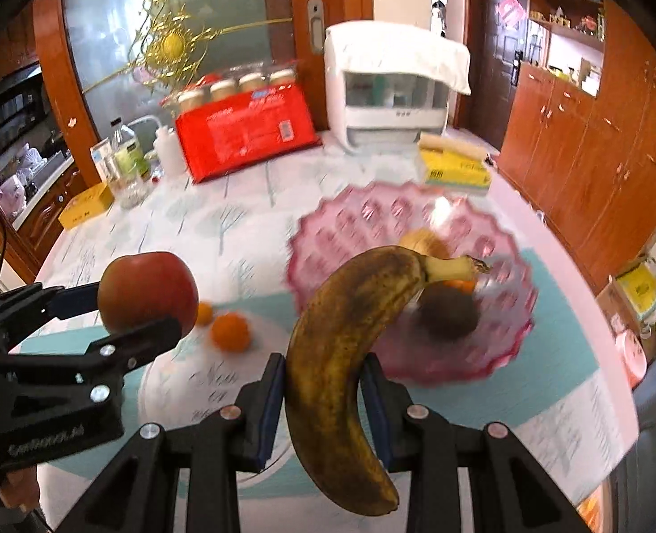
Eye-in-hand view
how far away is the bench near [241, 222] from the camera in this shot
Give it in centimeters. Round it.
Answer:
42 cm
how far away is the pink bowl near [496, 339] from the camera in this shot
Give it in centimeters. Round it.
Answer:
22 cm
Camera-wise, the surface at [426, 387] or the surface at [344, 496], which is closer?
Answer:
the surface at [344, 496]
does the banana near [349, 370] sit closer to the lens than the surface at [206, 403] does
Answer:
yes
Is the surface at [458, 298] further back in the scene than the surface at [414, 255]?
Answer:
yes
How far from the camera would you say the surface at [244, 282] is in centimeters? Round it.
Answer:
34 cm
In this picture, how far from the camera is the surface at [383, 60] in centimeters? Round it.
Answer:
38 cm
